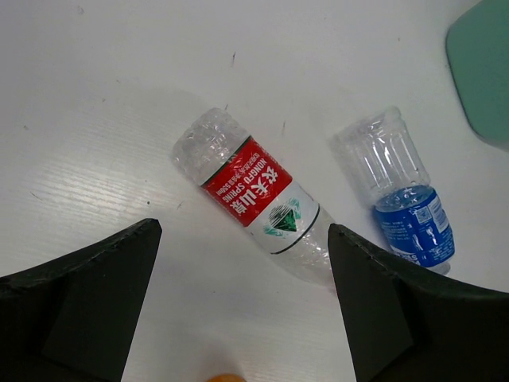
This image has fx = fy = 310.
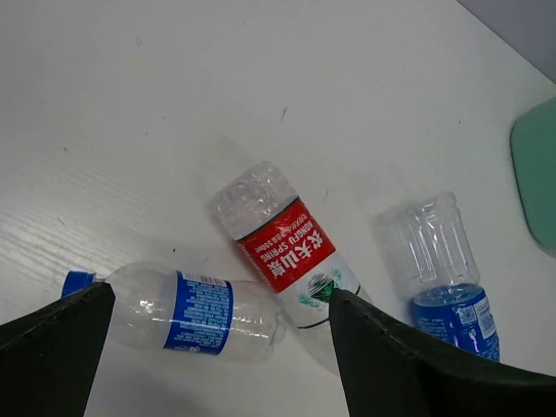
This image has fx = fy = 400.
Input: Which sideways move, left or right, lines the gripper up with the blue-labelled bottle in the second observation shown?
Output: right
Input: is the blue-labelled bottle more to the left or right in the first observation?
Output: right
